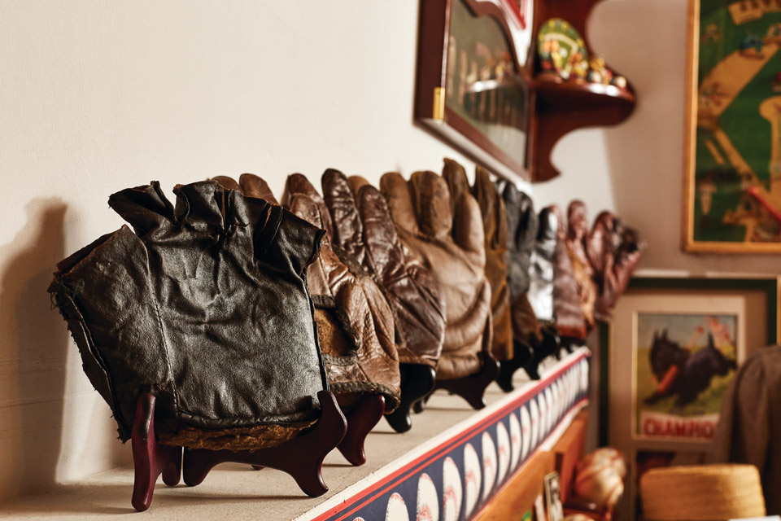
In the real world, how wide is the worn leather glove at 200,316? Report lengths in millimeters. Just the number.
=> 200
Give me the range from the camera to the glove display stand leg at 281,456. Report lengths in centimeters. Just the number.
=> 81.0
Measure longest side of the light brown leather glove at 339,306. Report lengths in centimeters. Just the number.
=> 21.7
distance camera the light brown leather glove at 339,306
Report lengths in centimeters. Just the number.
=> 92.4
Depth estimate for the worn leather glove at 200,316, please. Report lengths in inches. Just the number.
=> 30.7
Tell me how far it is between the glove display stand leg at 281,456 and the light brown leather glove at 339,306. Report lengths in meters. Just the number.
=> 0.156
